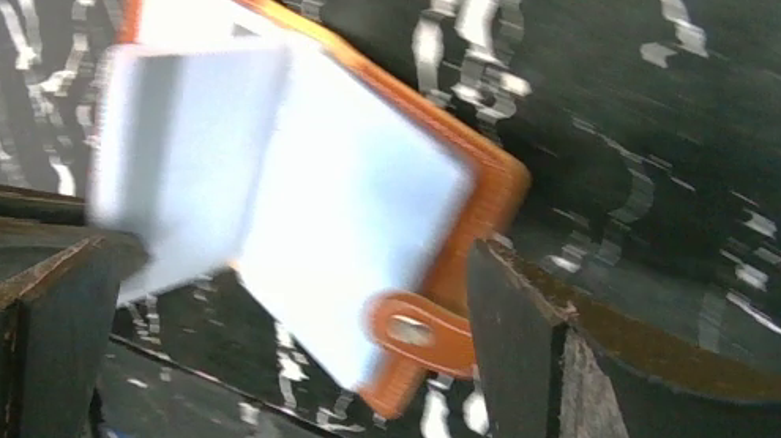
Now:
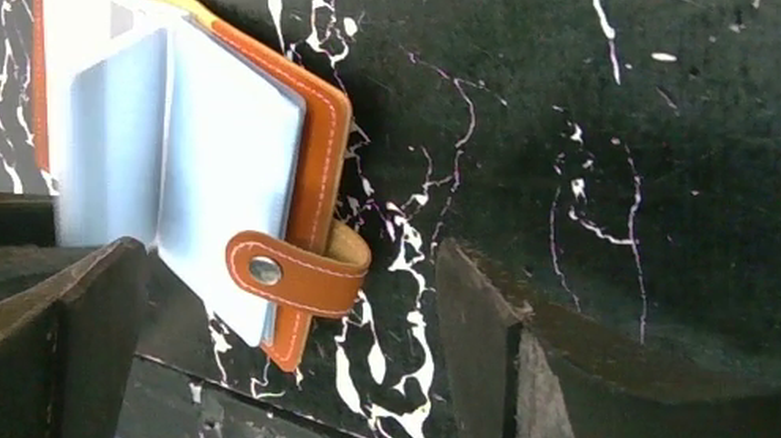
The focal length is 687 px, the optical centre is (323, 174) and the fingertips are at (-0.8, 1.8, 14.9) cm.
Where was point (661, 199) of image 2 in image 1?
out of view
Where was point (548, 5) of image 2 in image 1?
[758, 98]
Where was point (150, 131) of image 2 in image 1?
[241, 146]
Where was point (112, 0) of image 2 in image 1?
[236, 21]
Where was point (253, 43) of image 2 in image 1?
[405, 90]
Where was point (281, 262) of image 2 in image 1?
[429, 322]
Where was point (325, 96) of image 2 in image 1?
[493, 159]
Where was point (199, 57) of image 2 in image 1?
[325, 88]
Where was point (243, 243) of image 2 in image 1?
[390, 302]
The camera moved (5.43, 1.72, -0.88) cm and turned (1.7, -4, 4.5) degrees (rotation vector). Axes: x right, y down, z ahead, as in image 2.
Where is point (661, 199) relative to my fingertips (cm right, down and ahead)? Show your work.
In image 1: out of view, so can't triangulate
Depth by eye ≈ 15.2 cm
Right of the camera = (x - centre x) × depth / focal length = (661 - 323) × 15.2 / 687 = 7.5 cm
Down from the camera = (y - centre y) × depth / focal length = (199 - 174) × 15.2 / 687 = 0.6 cm
From the fingertips = (right, down, depth) - fingertips = (7.5, 0.6, 15.2) - (-0.8, 1.8, 14.9) = (8.3, -1.2, 0.3) cm
Between the fingers? no
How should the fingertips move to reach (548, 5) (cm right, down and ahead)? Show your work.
In image 1: (758, 98)
Lens distortion: small
With the camera's turn undone = (758, 98) rotated by (-1.7, 4, -4.5) degrees = (820, 78)
Shift in x = 820 - 548 = 272 px
Pixels from centre = 820 - 323 = 497 px
Depth = (focal length × move right - pixels from centre × move ahead) / shift = (687 × 5.43 - 497 × (-0.88)) / 272 = (3730.41 - (-437.36)) / 272 = 4167.77 / 272 = 15.3 cm
Right of the camera = (x - centre x) × depth / focal length = (548 - 323) × 15.3 / 687 = 5.0 cm
Down from the camera = (y - centre y) × depth / focal length = (5 - 174) × 15.3 / 687 = -3.8 cm
From the fingertips = (right, down, depth) - fingertips = (5.0, -3.8, 15.3) - (-0.8, 1.8, 14.9) = (5.8, -5.6, 0.4) cm
Between the fingers? no
